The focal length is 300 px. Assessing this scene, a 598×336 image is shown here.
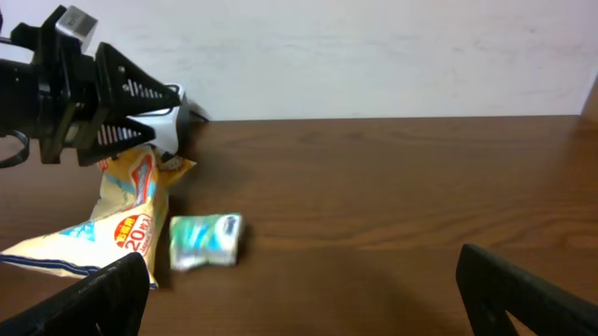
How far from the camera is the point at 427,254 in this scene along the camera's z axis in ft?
1.03

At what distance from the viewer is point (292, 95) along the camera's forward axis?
597 mm

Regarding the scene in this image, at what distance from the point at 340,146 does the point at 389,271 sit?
0.852 feet

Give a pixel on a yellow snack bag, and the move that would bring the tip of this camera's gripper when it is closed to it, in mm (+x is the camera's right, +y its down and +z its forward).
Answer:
(104, 224), offset (-176, 18, 181)

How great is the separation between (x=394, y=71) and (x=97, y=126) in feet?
1.64

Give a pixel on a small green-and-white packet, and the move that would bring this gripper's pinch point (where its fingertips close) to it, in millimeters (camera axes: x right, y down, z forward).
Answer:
[206, 240], offset (-87, 37, 202)

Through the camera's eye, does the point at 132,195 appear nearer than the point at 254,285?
No

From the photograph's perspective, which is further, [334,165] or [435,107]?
[435,107]

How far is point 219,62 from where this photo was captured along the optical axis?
22.21 inches

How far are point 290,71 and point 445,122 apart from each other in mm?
317

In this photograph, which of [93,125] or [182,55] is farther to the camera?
[182,55]

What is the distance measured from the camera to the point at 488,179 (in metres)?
0.42

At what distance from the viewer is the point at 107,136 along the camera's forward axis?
0.29m

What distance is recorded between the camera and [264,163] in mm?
475

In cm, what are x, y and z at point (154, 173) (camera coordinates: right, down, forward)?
(-15.3, 0.7, 32.7)

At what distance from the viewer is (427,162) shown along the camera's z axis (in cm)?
46.6

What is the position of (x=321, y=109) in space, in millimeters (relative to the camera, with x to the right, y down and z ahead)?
(52, -115, 611)

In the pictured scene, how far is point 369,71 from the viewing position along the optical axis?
572mm

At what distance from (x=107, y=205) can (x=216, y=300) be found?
0.609 feet
